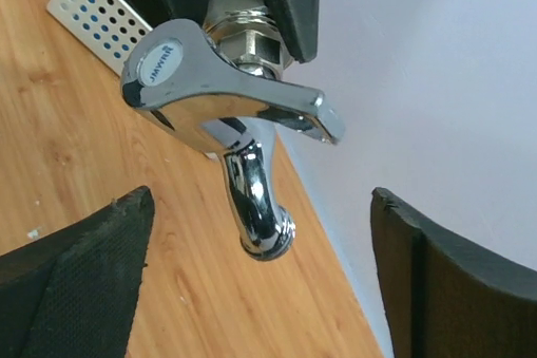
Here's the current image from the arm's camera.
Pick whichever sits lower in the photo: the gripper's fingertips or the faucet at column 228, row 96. the gripper's fingertips
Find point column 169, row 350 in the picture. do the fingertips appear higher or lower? higher
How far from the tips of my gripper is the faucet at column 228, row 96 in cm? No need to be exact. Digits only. 5
